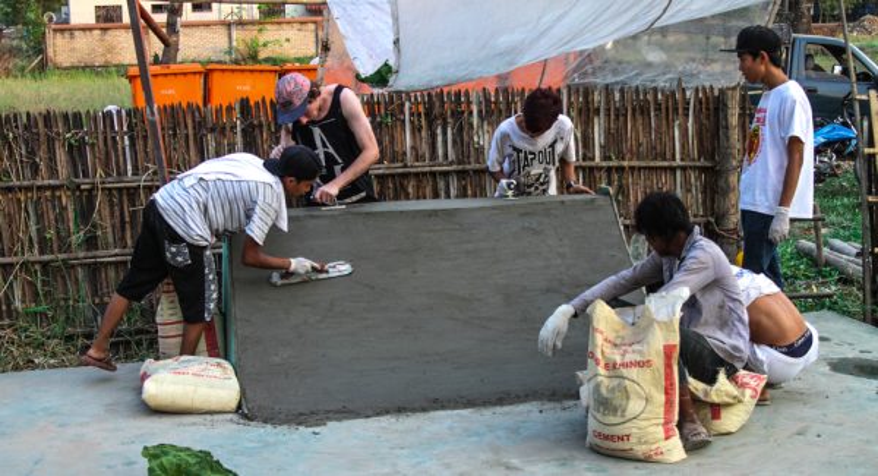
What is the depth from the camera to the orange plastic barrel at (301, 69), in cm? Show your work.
Edge pixels: (279, 69), (317, 72)
Real span across the view ~ 40.7 cm
Span in the image = sqrt((317 - 279)**2 + (72 - 69)**2) = 38 px
Focal length ~ 1020 px
Distance from the camera = focal length * real span / span in the image = 1020 * 40.7 / 38 = 1092.5 cm
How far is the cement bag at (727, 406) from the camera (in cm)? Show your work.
Edge pixels: (688, 380), (766, 380)
Real span across the view ~ 32.0 cm
Span in the image = 766 - 688 = 78 px
Distance from the camera = focal length * real span / span in the image = 1020 * 32.0 / 78 = 418.5 cm
